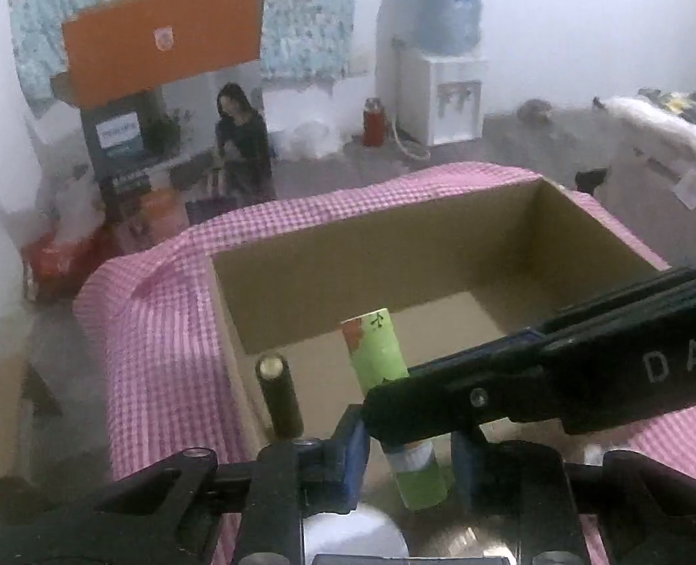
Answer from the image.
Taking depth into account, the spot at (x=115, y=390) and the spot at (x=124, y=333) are 2.7 in apart.
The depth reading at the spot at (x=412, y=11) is 64.7 in.
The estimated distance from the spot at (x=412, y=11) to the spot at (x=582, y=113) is 40.7 in.
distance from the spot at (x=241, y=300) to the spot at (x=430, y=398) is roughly 11.6 in
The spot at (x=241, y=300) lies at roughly 15.3 in from the camera.
